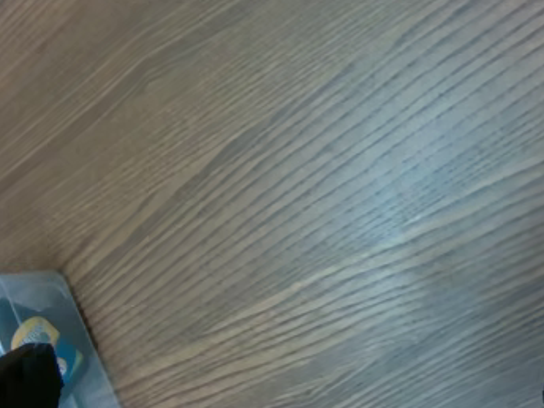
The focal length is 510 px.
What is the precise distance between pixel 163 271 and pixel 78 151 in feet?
0.439

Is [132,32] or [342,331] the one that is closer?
[342,331]

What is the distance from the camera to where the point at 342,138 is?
0.371 metres

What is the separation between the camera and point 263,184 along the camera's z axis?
0.394 metres

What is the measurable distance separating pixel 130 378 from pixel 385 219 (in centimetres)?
25.2

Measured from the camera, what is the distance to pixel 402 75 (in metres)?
0.355

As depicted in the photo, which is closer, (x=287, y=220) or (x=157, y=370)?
(x=287, y=220)

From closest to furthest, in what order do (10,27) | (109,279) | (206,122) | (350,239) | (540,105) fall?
(540,105)
(350,239)
(206,122)
(109,279)
(10,27)

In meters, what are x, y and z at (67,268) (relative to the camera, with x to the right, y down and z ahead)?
(-0.180, 0.056, 0.463)

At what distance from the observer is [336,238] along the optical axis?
37.4 cm

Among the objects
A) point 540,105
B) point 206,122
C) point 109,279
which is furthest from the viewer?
point 109,279

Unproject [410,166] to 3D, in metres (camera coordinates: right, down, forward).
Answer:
(0.097, -0.026, 0.354)

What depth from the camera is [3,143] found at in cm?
48.8

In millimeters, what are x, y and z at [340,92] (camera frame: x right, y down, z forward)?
(51, -82, 371)

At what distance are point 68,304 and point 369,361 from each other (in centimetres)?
25.6

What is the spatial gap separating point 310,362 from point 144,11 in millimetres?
315

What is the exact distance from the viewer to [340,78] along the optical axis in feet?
1.218

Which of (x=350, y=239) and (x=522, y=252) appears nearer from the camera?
(x=522, y=252)

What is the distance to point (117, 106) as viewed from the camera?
44.2 cm

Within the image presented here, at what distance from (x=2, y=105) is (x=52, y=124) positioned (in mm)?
64

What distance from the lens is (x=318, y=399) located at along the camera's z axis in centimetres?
38.0

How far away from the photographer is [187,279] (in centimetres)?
41.9

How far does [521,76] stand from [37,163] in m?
0.408
